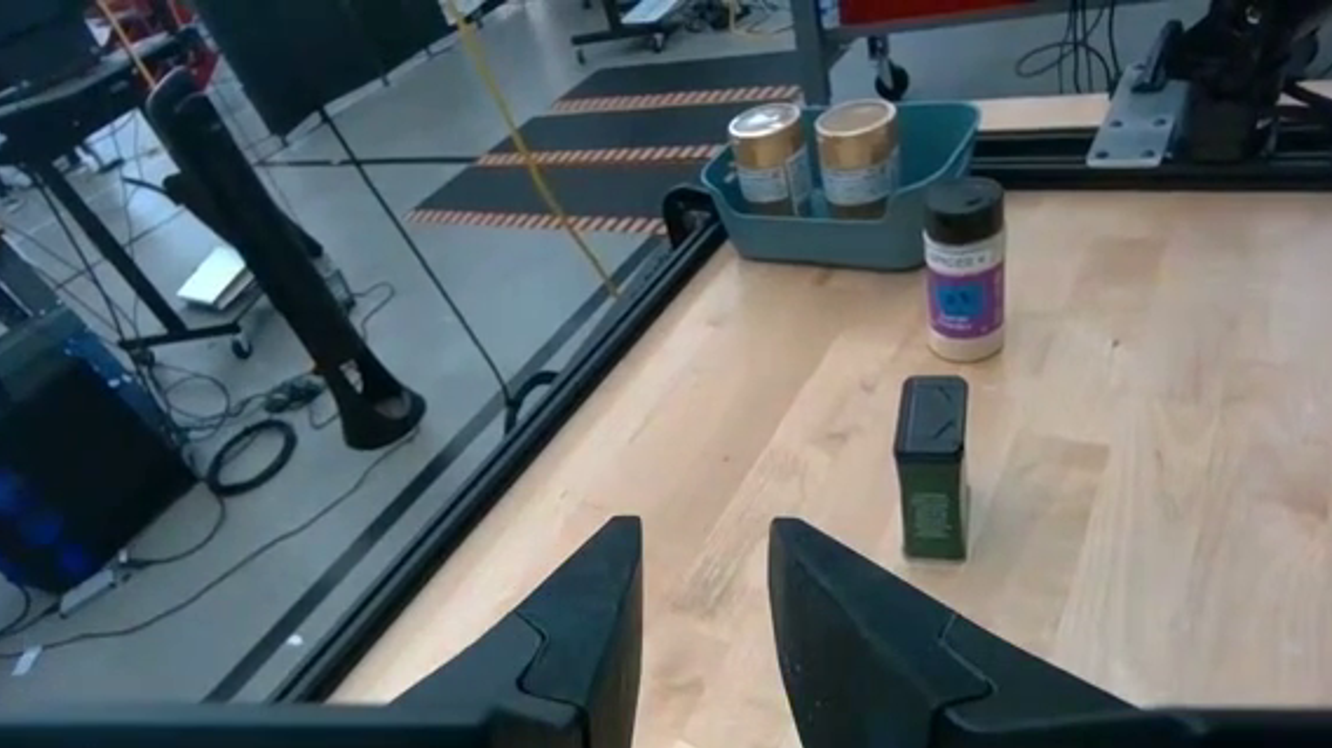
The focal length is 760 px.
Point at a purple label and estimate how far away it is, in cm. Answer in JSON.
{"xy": [967, 301], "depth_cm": 46.8}
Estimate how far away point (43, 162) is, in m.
2.403
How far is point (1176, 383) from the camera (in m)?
0.436
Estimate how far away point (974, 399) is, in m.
0.473
